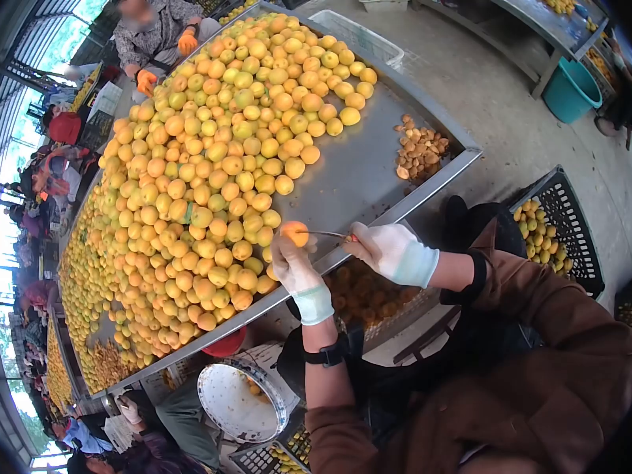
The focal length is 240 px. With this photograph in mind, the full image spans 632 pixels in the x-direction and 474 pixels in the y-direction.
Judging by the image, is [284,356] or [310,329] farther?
[284,356]

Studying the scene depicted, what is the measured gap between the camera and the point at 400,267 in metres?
0.313

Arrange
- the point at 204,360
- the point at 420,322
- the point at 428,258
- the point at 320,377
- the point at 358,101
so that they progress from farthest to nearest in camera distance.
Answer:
1. the point at 204,360
2. the point at 420,322
3. the point at 358,101
4. the point at 320,377
5. the point at 428,258

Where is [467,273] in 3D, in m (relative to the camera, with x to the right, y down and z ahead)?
(0.214, 0.053, 0.292)

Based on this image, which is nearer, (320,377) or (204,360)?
(320,377)

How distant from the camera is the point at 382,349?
0.809 metres

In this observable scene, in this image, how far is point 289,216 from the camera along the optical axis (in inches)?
20.68

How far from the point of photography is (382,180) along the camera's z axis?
473 millimetres

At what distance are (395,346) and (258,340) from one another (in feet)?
1.785

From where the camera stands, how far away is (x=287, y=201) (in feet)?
1.749

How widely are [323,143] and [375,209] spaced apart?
19.8 cm

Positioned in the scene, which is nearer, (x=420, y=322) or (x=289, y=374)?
(x=289, y=374)

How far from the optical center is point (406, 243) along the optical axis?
1.068 feet

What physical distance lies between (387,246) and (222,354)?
2.844 feet

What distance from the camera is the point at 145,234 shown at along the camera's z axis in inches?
18.26

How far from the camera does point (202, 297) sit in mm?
447

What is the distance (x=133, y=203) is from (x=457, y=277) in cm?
65.4

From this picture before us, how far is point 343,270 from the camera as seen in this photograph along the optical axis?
0.761m

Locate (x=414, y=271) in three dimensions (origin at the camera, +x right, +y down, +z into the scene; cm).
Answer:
(13.2, 4.7, 30.6)

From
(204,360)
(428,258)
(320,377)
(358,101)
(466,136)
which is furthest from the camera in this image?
(204,360)

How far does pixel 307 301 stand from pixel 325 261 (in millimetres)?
140

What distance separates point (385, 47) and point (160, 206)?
0.865 meters

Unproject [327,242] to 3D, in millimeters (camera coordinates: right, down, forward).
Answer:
(23, 11, 484)
